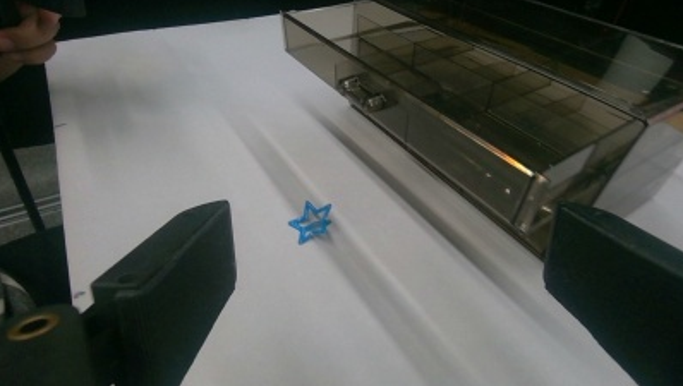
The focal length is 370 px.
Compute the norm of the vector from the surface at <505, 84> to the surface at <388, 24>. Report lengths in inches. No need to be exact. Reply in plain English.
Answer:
The real-world distance between the surface at <505, 84> and the surface at <388, 24> is approximately 4 inches.
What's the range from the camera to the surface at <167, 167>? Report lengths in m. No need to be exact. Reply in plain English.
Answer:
The z-distance from the camera to the surface at <167, 167> is 0.29 metres.
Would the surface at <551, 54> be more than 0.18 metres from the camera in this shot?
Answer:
yep
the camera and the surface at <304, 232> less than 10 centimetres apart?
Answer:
nope
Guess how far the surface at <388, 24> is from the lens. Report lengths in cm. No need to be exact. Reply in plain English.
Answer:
Looking through the camera, the surface at <388, 24> is about 28 centimetres away.
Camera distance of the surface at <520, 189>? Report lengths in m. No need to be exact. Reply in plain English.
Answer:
The surface at <520, 189> lies at roughly 0.15 metres from the camera.
